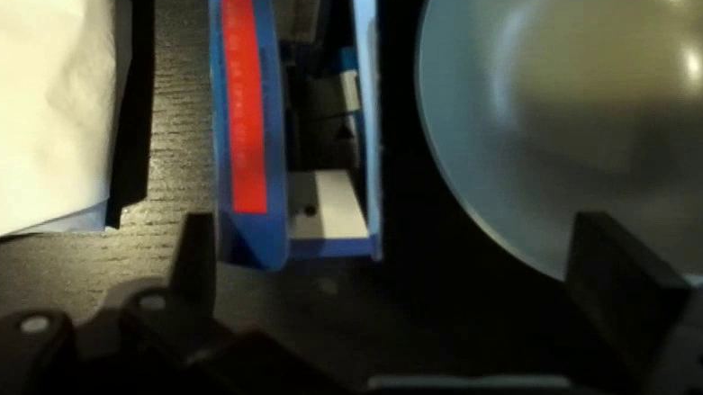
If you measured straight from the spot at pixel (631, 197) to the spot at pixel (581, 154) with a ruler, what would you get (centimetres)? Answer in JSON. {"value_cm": 2.6}
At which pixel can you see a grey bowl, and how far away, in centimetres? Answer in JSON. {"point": [635, 54], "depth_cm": 29.5}
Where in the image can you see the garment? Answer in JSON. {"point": null}
